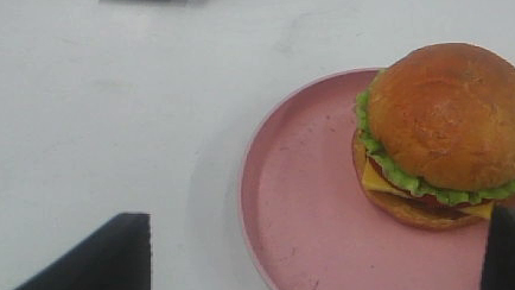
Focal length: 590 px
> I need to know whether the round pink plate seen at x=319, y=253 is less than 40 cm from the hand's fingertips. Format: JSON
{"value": true}
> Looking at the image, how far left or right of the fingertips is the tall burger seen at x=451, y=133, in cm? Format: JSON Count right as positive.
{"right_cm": 7.9}
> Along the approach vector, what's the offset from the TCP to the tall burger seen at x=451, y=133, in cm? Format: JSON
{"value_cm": 19.8}
